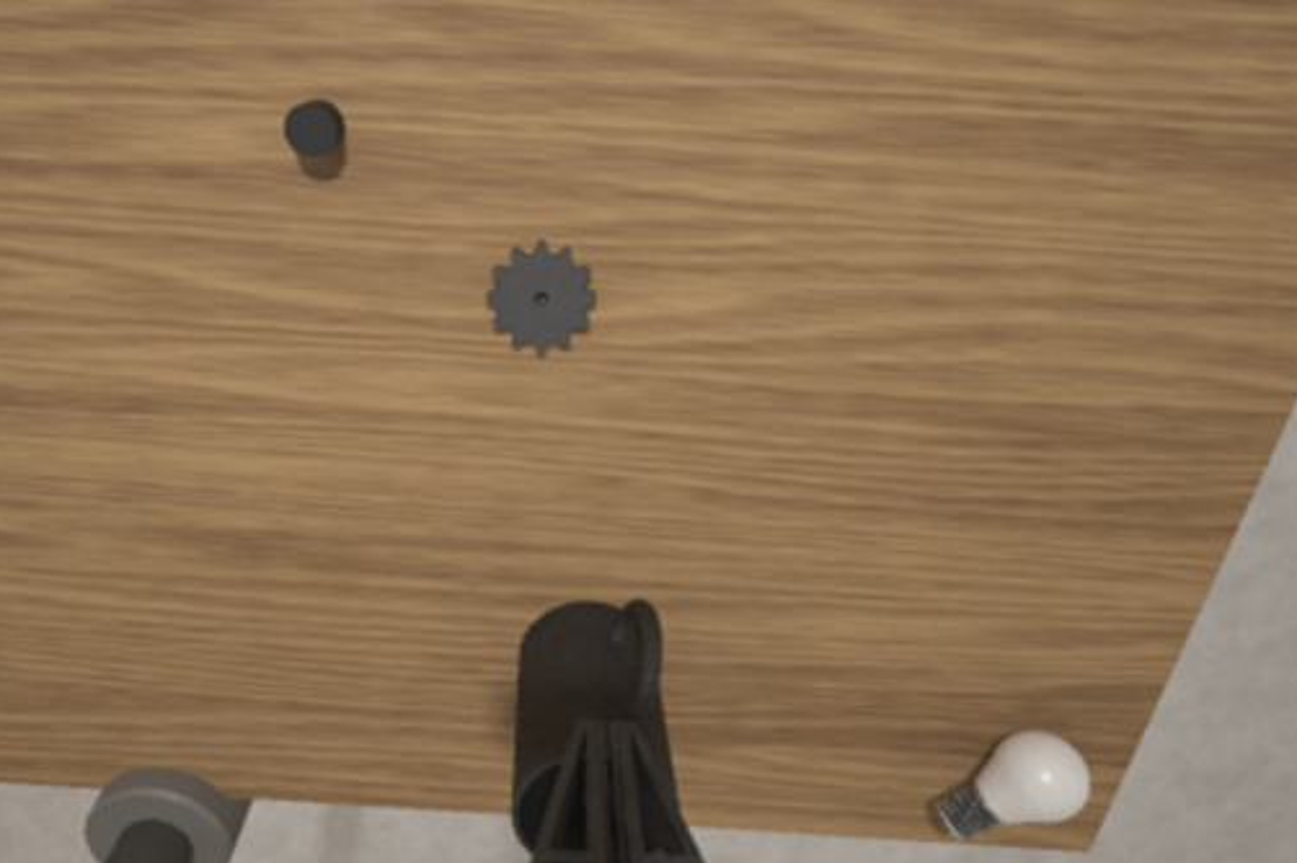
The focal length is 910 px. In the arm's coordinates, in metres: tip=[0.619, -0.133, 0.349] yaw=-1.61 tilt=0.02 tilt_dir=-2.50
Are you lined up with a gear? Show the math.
Gear: at (546, 280)
Where the gripper would land: (569, 279)
Gap right in the picture ≈ -0.010 m
Gap up in the picture ≈ 0.000 m
Picture right, in the arm's axes = (cos(yaw), sin(yaw)) = (cos(-1.61), sin(-1.61)) = (-0.039, -0.999)
Picture up, in the arm's axes = (-sin(yaw), cos(yaw)) = (0.999, -0.039)
Move = gap right * picture right + gap up * picture up = -0.010 * (-0.039, -0.999) + 0.000 * (0.999, -0.039) = (0.000, 0.010) m
New position = tip + move = (0.619, -0.133) + (0.000, 0.010) = (0.619, -0.123) m
Distance to move = sqrt(0.000^2 + 0.010^2) = 0.010 m
Lined up (within 0.02 m)? 0.010 < 0.02, so yes
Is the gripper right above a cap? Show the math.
Cap: at (313, 127)
Where the gripper would land: (569, 279)
Gap right in the picture ≈ -0.107 m
Gap up in the picture ≈ 0.065 m
Picture right, in the arm's axes = (cos(yaw), sin(yaw)) = (cos(-1.61), sin(-1.61)) = (-0.039, -0.999)
Picture up, in the arm's axes = (-sin(yaw), cos(yaw)) = (0.999, -0.039)
Move = gap right * picture right + gap up * picture up = -0.107 * (-0.039, -0.999) + 0.065 * (0.999, -0.039) = (0.069, 0.104) m
New position = tip + move = (0.619, -0.133) + (0.069, 0.104) = (0.688, -0.029) m
Distance to move = sqrt(0.069^2 + 0.104^2) = 0.125 m
Lined up (within 0.02 m)? 0.125 >= 0.02, so no
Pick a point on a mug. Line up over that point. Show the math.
Mug: at (585, 680)
Where the gripper would land: (569, 279)
Gap right in the picture ≈ 0.012 m
Gap up in the picture ≈ -0.179 m
Picture right, in the arm's axes = (cos(yaw), sin(yaw)) = (cos(-1.61), sin(-1.61)) = (-0.039, -0.999)
Picture up, in the arm's axes = (-sin(yaw), cos(yaw)) = (0.999, -0.039)
Move = gap right * picture right + gap up * picture up = 0.012 * (-0.039, -0.999) + (-0.179) * (0.999, -0.039) = (-0.179, -0.005) m
New position = tip + move = (0.619, -0.133) + (-0.179, -0.005) = (0.440, -0.138) m
Distance to move = sqrt((-0.179)^2 + (-0.005)^2) = 0.179 m
Already lined up (within 0.02 m)? 0.179 >= 0.02, so no
